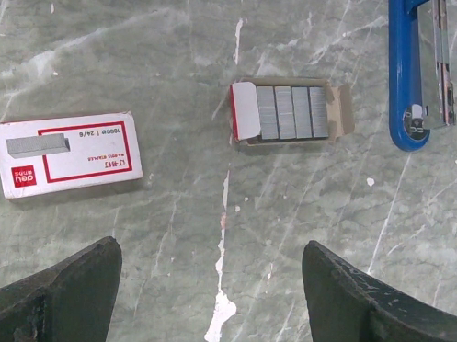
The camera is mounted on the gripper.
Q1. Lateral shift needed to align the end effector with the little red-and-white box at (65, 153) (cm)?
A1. Left: 7.6 cm.

